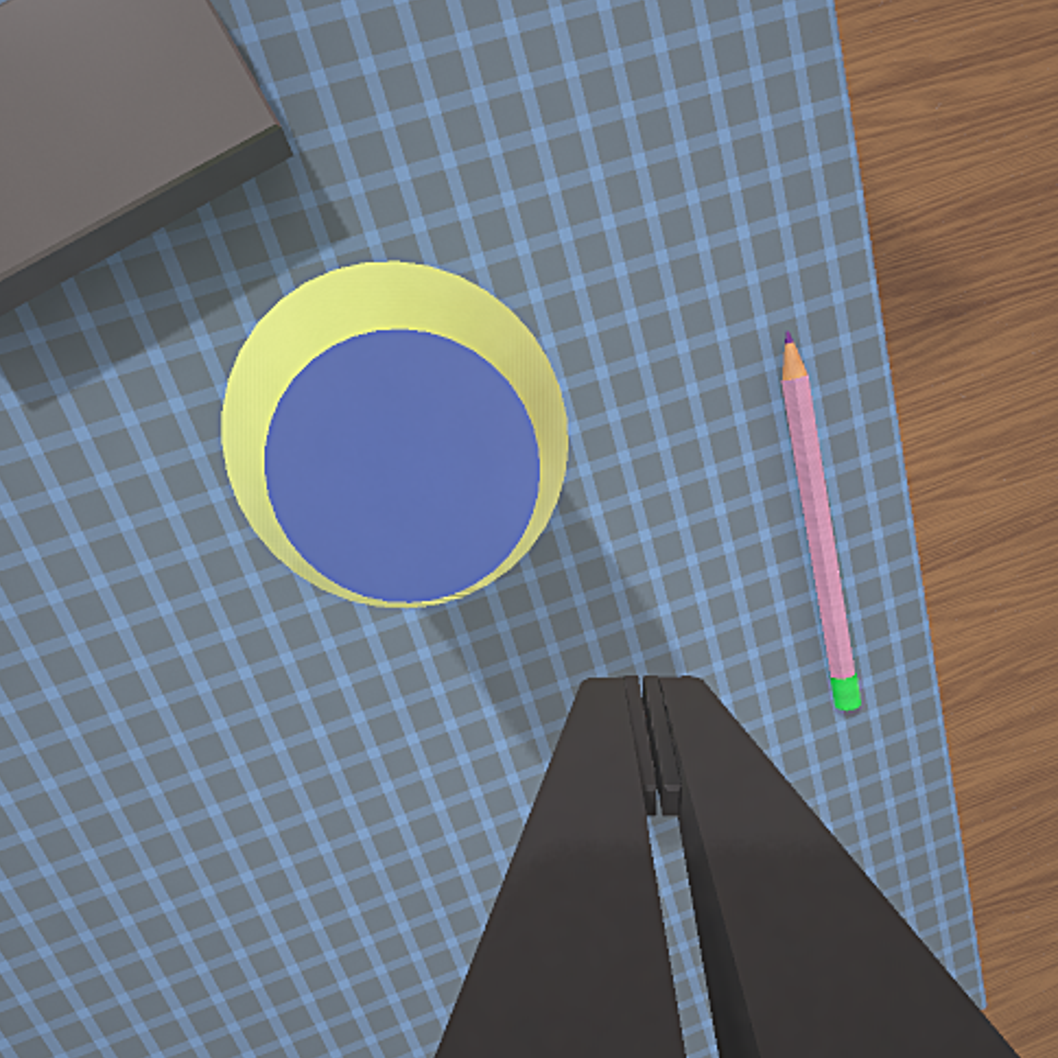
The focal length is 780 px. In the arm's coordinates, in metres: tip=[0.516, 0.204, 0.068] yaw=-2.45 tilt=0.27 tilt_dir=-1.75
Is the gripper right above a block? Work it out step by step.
Block: at (81, 136)
Where the gripper would land: (508, 528)
Error right in the image ≈ -0.097 m
Error up in the image ≈ 0.100 m
Image right, in the arm's axes = (cos(yaw), sin(yaw)) = (cos(-2.45), sin(-2.45)) = (-0.770, -0.638)
Image up, in the arm's axes = (-sin(yaw), cos(yaw)) = (0.638, -0.770)
Move = error right · image right + error up · image up = -0.097 · (-0.770, -0.638) + 0.100 · (0.638, -0.770) = (0.138, -0.015) m
Goal = tip + move = (0.516, 0.204) + (0.138, -0.015) = (0.654, 0.189) m
Length of the move = √(0.138² + (-0.015)²) = 0.139 m
Lined up (within 0.02 m)? 0.139 ≥ 0.02, so no
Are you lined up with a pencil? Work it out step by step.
Pencil: at (818, 527)
Where the gripper would land: (508, 528)
Error right in the image ≈ 0.101 m
Error up in the image ≈ -0.005 m
Image right, in the arm's axes = (cos(yaw), sin(yaw)) = (cos(-2.45), sin(-2.45)) = (-0.770, -0.638)
Image up, in the arm's axes = (-sin(yaw), cos(yaw)) = (0.638, -0.770)
Move = error right · image right + error up · image up = 0.101 · (-0.770, -0.638) + (-0.005) · (0.638, -0.770) = (-0.081, -0.061) m
Goal = tip + move = (0.516, 0.204) + (-0.081, -0.061) = (0.435, 0.143) m
Length of the move = √((-0.081)² + (-0.061)²) = 0.101 m
Lined up (within 0.02 m)? 0.101 ≥ 0.02, so no
